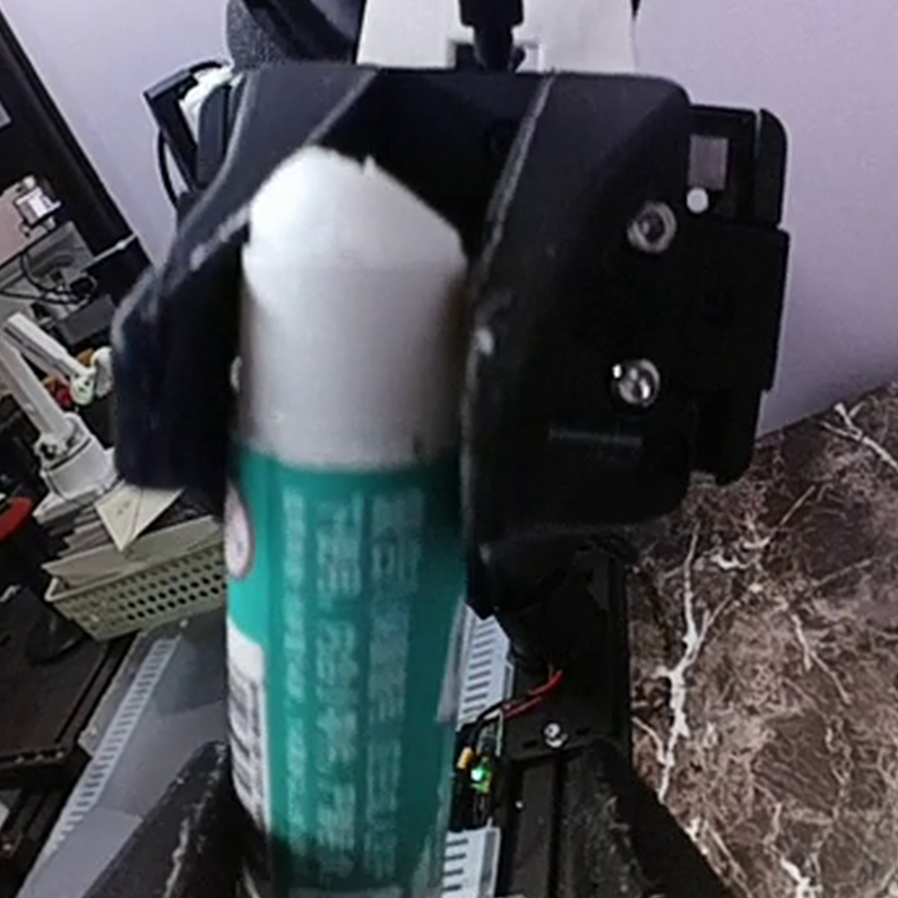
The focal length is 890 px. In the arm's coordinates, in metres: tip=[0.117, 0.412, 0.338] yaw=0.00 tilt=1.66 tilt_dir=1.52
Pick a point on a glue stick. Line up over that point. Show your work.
Glue stick: at (342, 532)
Where the gripper would land: (405, 780)
Offset right in the picture ≈ 0.014 m, after correcting for the viewing angle (in raw pixels, the point is left of the landing spot)
Offset up in the picture ≈ -0.008 m, after correcting for the viewing angle (in raw pixels, the point is above the landing spot)
Picture right, in the arm's axes = (cos(yaw), sin(yaw)) = (cos(0.00), sin(0.00)) = (1.000, 0.000)
Picture up, in the arm's axes = (-sin(yaw), cos(yaw)) = (0.000, 1.000)
Move = offset right * picture right + offset up * picture up = 0.014 * (1.000, 0.000) + (-0.008) * (0.000, 1.000) = (0.014, -0.008) m
New position = tip + move = (0.117, 0.412) + (0.014, -0.008) = (0.131, 0.404) m
Length of the move = sqrt(0.014^2 + (-0.008)^2) = 0.016 m
Lined up before moving (within 0.02 m)? 0.016 < 0.02, so yes
